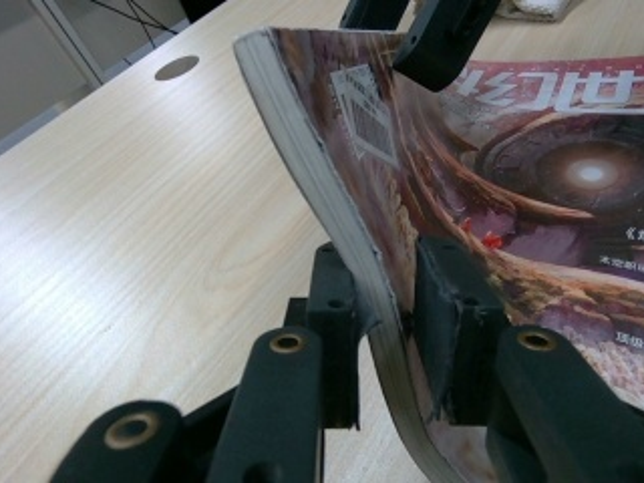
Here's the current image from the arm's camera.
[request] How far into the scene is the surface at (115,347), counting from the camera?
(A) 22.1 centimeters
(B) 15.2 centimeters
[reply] A
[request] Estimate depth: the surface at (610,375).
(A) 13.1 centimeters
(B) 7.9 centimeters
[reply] A
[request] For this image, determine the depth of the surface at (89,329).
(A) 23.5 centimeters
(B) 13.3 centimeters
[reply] A
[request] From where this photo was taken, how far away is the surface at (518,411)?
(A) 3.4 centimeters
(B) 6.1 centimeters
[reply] B
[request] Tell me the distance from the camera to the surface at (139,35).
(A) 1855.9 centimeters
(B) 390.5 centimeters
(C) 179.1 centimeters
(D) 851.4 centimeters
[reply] C
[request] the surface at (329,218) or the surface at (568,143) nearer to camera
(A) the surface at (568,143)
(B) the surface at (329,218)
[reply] B
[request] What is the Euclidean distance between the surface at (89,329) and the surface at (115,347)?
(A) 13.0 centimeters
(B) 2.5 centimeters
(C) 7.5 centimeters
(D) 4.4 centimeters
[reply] B
